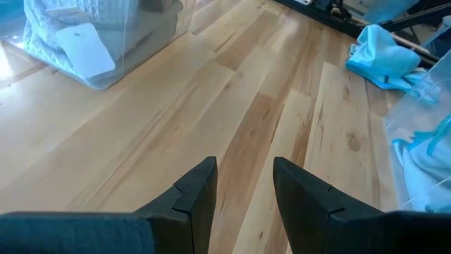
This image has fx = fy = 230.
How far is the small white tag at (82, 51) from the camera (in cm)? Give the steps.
Actual span ≈ 3.8 cm
Edge pixels: (69, 59), (101, 41)
Span in pixels = sqrt((101 - 69)^2 + (59 - 41)^2) = 37 px
Distance from the camera = focal length * actual span / span in pixels = 230 * 3.8 / 37 = 23.6 cm
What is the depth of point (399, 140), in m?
0.330
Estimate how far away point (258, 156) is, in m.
0.257
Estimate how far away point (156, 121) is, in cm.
24.8
